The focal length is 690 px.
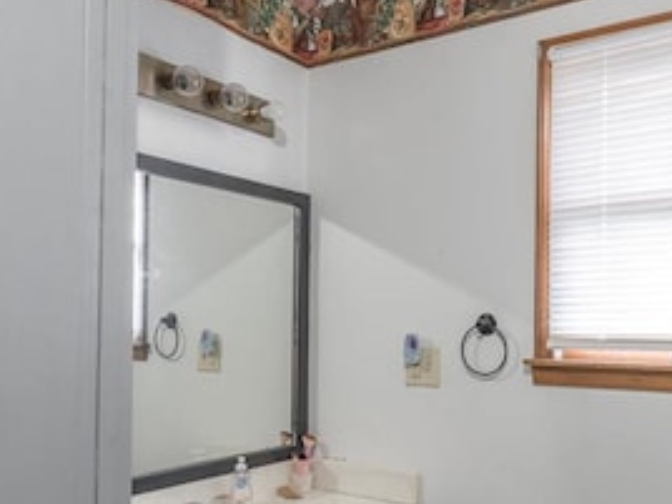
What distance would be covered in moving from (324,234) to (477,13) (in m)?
0.93

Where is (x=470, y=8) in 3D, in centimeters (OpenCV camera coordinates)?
(46, -78, 236)

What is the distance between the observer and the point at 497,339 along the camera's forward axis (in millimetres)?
2139

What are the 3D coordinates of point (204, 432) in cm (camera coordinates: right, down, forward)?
(-41, 60, 232)

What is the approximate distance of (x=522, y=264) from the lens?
2121 mm

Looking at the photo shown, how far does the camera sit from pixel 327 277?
2628mm

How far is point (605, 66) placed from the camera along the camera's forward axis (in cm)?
203

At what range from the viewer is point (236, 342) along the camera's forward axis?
244 cm

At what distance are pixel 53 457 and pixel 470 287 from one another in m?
1.32

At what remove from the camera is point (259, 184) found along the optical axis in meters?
2.55

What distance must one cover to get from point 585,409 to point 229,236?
130 centimetres

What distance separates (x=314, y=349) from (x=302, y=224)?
47 cm

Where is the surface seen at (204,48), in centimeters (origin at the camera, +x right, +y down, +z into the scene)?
(-39, -63, 247)

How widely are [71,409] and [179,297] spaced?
36.5 inches

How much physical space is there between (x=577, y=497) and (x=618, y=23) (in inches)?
55.0

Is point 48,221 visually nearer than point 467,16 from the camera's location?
Yes

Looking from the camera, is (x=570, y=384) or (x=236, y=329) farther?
(x=236, y=329)

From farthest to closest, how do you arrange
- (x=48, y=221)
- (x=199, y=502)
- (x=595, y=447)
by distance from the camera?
(x=199, y=502) > (x=595, y=447) > (x=48, y=221)

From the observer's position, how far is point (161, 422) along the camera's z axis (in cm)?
220

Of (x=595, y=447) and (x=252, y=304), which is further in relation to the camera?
(x=252, y=304)

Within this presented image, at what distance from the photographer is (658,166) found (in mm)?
1884

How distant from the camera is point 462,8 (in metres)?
2.38

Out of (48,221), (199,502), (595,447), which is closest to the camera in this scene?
(48,221)
